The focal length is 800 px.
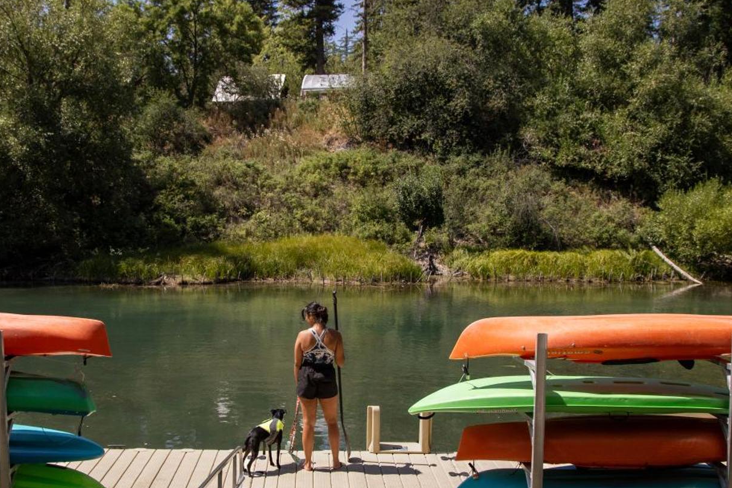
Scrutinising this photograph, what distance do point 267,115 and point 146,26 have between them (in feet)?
24.4

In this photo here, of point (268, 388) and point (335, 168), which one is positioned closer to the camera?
point (268, 388)

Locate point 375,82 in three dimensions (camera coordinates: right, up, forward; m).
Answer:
(0.39, 7.33, 36.50)

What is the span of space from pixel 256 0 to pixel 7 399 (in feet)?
202

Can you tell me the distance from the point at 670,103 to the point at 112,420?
96.7ft

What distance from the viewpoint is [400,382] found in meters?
13.2

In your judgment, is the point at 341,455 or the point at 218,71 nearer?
the point at 341,455

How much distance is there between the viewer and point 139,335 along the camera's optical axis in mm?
17087

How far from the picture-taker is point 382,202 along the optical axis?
31061 mm

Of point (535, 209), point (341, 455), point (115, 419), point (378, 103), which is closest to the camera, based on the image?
point (341, 455)

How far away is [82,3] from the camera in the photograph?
2849 centimetres

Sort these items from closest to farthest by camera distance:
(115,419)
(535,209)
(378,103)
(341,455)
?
(341,455), (115,419), (535,209), (378,103)

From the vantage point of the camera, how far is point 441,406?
19.7 feet

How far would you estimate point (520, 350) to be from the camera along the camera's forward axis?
578 centimetres

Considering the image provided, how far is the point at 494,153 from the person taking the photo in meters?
34.9

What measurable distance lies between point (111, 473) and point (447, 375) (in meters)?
7.88

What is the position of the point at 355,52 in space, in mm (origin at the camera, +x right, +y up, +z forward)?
(-720, 12248, 51494)

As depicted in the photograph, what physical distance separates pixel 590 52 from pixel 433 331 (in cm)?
2229

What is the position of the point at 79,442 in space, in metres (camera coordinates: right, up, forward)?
(-2.19, -1.52, 5.89)

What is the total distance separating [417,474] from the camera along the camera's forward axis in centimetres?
705

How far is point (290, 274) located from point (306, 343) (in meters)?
20.8

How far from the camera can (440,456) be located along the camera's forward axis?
24.8ft

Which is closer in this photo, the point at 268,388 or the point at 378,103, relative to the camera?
the point at 268,388
